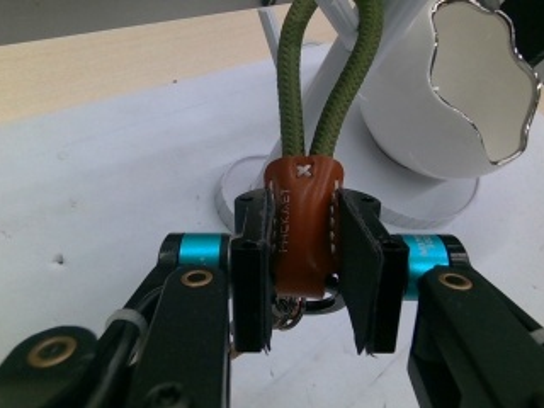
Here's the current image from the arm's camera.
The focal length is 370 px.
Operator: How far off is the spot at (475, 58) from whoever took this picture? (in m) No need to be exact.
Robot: 0.29
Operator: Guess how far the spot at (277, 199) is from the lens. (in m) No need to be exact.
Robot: 0.11
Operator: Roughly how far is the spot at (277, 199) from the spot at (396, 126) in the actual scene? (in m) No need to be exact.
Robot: 0.17
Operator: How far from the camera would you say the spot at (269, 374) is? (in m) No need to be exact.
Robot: 0.20
